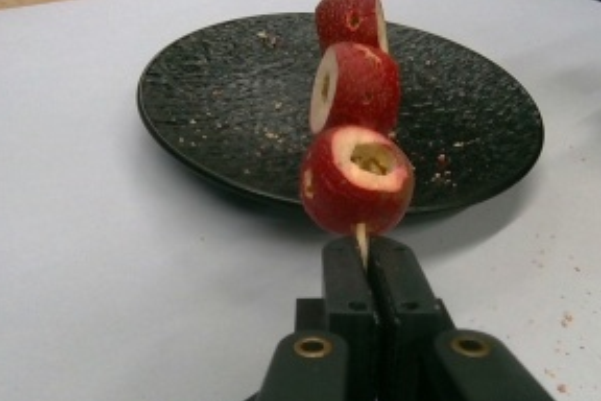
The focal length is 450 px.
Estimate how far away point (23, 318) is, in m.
0.153
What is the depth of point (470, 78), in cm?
27.2
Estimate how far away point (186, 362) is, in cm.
14.7
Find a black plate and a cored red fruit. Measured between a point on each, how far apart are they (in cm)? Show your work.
Black plate: at (224, 90), depth ≈ 24.8 cm
Cored red fruit: at (355, 170), depth ≈ 9.7 cm
Offset in the image plane ≈ 9.1 cm
Depth offset = 24.8 - 9.7 = 15.1 cm
Total distance = √(offset in the image plane² + depth offset²) = √(9.1² + 15.1²) = 17.6 cm
